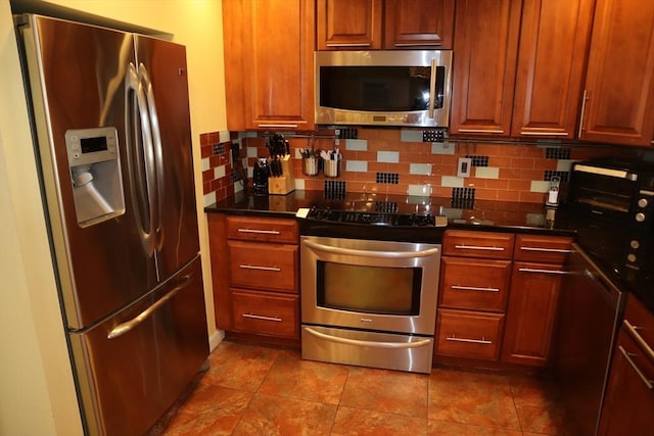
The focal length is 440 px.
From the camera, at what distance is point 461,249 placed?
2.33m

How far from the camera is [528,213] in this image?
98.6 inches

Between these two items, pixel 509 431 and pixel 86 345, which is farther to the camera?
pixel 509 431

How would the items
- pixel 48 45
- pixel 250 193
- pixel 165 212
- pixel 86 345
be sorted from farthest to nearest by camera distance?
1. pixel 250 193
2. pixel 165 212
3. pixel 86 345
4. pixel 48 45

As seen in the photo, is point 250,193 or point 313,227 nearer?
point 313,227

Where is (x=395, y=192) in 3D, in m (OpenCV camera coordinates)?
(0.46, -0.17, 2.93)

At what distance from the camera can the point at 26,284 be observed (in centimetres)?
143

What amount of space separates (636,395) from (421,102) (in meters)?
1.62

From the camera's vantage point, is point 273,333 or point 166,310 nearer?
point 166,310

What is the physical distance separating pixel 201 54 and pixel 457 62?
1.38 meters

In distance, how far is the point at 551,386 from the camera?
2.43 metres

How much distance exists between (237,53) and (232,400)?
1953 mm

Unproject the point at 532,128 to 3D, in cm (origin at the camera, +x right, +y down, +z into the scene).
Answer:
(113, -49, 242)

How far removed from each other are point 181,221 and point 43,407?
0.92 metres

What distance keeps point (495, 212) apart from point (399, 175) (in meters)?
0.67

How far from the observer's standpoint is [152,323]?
76.6 inches

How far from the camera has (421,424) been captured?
214 centimetres

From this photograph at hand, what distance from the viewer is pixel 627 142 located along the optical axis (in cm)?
206

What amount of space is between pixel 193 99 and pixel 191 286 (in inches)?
38.6

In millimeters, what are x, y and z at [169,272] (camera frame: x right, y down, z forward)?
(-740, 254, 2062)

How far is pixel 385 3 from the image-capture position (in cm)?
237

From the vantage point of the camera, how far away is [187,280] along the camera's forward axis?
87.6 inches

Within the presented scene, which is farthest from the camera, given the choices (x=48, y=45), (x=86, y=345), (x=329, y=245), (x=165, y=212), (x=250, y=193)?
(x=250, y=193)
